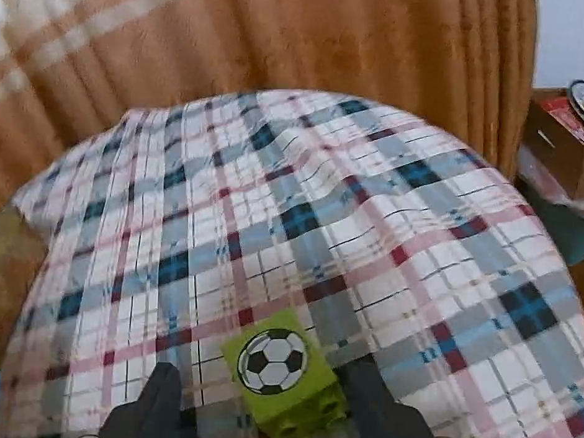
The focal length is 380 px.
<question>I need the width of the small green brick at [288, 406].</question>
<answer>0.031 m</answer>
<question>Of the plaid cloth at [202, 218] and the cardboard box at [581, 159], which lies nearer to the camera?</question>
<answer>the plaid cloth</answer>
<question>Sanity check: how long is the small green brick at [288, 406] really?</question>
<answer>0.047 m</answer>
